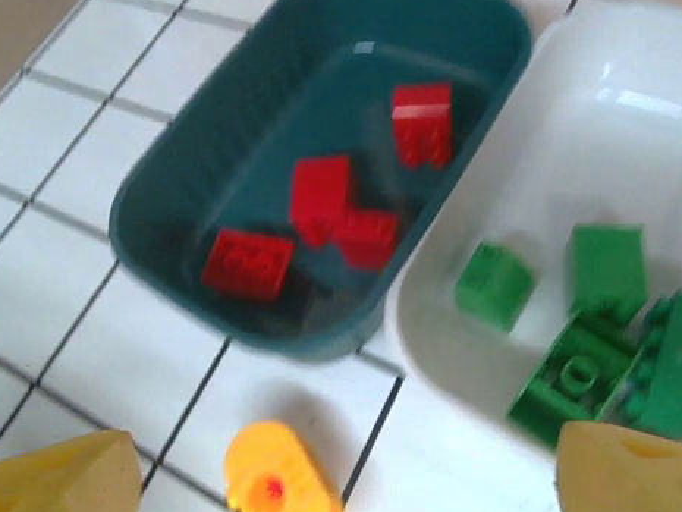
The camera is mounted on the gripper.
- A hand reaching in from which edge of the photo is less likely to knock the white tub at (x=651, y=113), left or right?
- left
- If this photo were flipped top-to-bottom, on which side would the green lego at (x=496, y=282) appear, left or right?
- right
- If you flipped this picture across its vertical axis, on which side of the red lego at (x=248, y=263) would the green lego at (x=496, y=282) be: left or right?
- left
